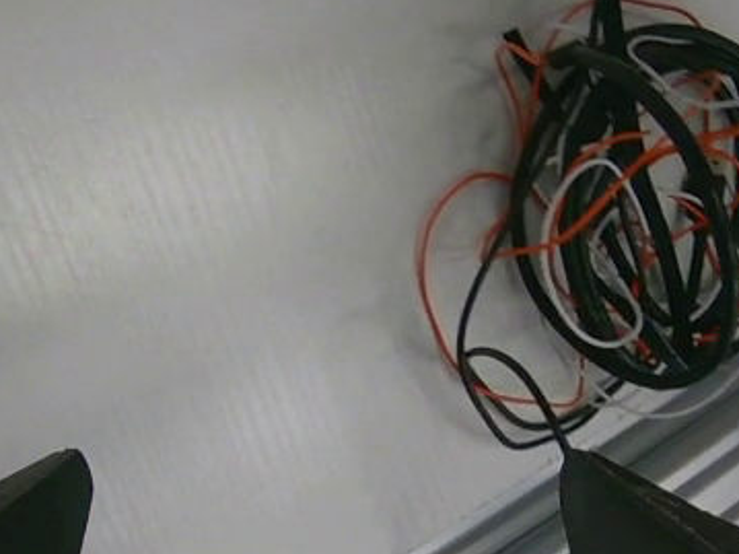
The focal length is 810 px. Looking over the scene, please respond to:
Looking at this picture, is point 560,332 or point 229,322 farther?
point 560,332

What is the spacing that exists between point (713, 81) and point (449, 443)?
191mm

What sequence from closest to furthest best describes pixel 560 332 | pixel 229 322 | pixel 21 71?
1. pixel 21 71
2. pixel 229 322
3. pixel 560 332

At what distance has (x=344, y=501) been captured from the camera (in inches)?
11.73

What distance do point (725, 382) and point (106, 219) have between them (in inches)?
12.03

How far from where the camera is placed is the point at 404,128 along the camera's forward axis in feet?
1.00

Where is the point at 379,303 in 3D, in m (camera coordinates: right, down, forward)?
(0.002, 0.011, 0.302)

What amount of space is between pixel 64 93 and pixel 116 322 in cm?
7.1

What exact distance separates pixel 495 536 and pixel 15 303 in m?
0.21

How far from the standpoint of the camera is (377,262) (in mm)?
301

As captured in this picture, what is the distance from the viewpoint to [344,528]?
11.76 inches

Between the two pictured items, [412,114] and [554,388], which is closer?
[412,114]

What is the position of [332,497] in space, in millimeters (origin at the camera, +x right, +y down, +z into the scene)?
(-16, 83, 295)

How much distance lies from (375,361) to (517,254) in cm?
7.3

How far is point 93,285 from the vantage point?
0.818 ft

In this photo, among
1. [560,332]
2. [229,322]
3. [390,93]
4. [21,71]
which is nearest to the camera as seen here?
[21,71]

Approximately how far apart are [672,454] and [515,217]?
156 millimetres

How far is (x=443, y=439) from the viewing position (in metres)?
0.32

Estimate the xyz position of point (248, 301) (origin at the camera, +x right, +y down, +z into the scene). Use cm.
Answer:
(-4.3, 0.9, 27.6)

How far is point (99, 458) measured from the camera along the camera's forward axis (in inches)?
9.87

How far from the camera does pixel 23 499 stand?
113mm

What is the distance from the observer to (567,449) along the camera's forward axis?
347 millimetres
